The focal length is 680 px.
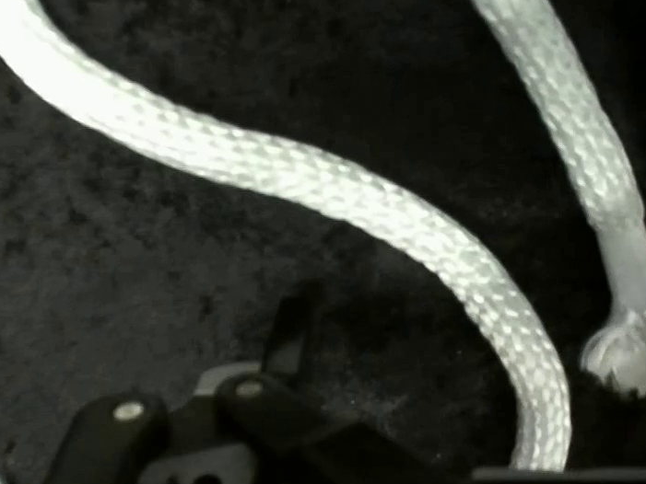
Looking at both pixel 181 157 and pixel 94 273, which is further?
pixel 94 273

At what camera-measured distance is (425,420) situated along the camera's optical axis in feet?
0.61

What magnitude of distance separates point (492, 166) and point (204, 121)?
70 millimetres

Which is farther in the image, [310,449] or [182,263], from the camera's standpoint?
[182,263]

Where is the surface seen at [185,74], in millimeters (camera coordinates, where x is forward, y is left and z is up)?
(164, 33, 40)

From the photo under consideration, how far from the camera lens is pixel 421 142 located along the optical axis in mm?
164

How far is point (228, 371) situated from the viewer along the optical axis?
0.18 metres

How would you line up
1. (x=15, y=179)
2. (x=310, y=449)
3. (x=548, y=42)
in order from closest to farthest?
1. (x=310, y=449)
2. (x=548, y=42)
3. (x=15, y=179)

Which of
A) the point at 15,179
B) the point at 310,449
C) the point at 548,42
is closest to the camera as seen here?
the point at 310,449

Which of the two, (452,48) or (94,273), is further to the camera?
(94,273)

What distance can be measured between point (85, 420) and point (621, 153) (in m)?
0.13

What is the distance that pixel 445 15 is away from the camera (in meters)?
0.15

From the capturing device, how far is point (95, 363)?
0.19m

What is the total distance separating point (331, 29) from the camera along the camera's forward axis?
0.16 meters

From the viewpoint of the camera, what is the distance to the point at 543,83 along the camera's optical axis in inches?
5.95

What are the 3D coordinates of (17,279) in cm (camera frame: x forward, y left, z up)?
(18.3, 8.0, -1.0)

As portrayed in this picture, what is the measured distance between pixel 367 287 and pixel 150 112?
68 mm

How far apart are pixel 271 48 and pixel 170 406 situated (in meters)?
0.10

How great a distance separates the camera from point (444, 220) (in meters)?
0.17

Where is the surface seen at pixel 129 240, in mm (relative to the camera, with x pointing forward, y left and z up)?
(177, 49, 0)

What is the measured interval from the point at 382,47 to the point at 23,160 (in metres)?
0.09

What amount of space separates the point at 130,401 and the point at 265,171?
65 millimetres

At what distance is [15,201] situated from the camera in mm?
177
